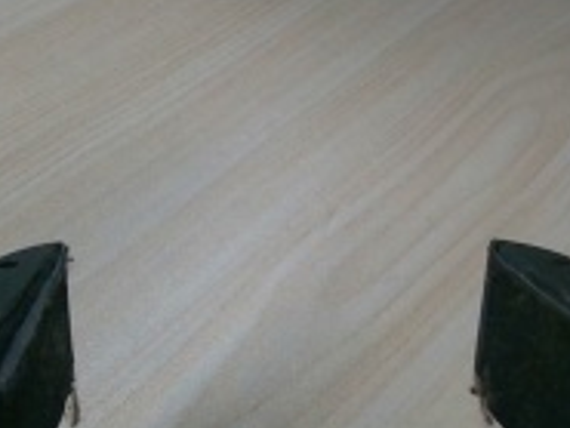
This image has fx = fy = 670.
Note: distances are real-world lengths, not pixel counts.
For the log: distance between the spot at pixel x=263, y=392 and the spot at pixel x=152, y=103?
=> roughly 9.1 cm
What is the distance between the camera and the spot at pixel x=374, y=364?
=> About 15.7 cm.
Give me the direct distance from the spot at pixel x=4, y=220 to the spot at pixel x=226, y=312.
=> Looks like 6.0 cm.
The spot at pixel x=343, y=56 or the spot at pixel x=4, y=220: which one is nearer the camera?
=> It's the spot at pixel x=4, y=220.
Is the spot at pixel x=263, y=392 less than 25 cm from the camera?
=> Yes.
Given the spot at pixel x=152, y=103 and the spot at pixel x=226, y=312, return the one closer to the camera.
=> The spot at pixel x=226, y=312 is nearer.
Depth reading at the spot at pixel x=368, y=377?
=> Looks like 15.5 cm.
